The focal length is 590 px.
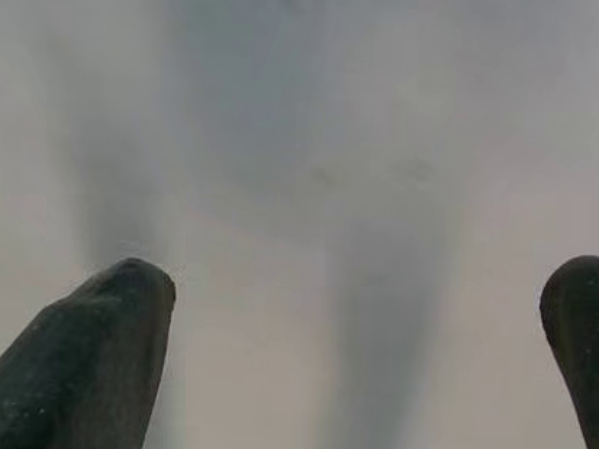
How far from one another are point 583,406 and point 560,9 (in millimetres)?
320

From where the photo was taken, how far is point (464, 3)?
364 mm

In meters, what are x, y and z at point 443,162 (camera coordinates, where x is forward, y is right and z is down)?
(0.428, 0.104, -0.045)

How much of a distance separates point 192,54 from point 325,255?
0.640 feet

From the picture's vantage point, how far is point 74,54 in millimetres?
501

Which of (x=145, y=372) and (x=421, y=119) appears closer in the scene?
(x=145, y=372)

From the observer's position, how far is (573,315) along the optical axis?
91 mm

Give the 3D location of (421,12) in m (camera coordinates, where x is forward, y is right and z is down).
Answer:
(0.376, 0.077, -0.134)

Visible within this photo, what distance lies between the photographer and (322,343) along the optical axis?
568mm

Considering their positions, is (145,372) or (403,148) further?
(403,148)

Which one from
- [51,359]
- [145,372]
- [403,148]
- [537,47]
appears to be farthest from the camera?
[403,148]

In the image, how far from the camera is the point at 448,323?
496 mm

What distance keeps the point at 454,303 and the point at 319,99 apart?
0.656ft

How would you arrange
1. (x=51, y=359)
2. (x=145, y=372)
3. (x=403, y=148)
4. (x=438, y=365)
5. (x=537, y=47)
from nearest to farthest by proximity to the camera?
(x=51, y=359) → (x=145, y=372) → (x=537, y=47) → (x=403, y=148) → (x=438, y=365)

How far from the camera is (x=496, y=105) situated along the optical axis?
390mm

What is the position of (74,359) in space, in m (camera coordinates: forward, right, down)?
(0.067, -0.025, 0.015)

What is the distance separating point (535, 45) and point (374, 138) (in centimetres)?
12.7

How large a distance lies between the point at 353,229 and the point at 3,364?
1.407ft

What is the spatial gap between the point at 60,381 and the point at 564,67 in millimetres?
371

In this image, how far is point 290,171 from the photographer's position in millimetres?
482

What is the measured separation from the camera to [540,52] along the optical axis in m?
0.36

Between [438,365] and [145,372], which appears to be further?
[438,365]

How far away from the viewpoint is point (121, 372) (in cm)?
7.6
